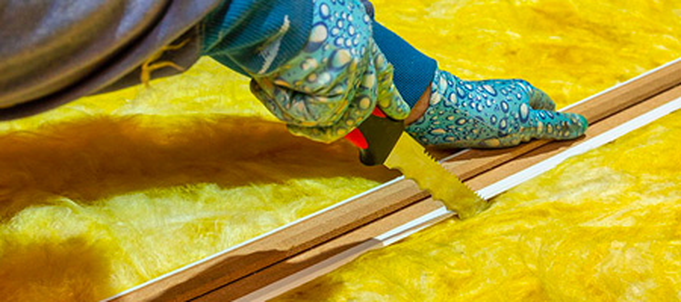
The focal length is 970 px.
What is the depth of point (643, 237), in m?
0.890
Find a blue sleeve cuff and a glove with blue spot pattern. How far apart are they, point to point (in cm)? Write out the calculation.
Blue sleeve cuff: pixel (406, 64), depth ≈ 96.4 cm
Glove with blue spot pattern: pixel (491, 115), depth ≈ 100.1 cm
Offset in the image plane ≈ 10.3 cm
Depth offset = 100.1 − 96.4 = 3.7 cm
Straight-line distance = √(offset in the image plane² + depth offset²) = √(10.3² + 3.7²) = 10.9 cm
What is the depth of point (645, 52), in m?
1.216
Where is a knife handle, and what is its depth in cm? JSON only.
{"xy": [376, 138], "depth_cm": 92.2}
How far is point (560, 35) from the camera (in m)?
1.247
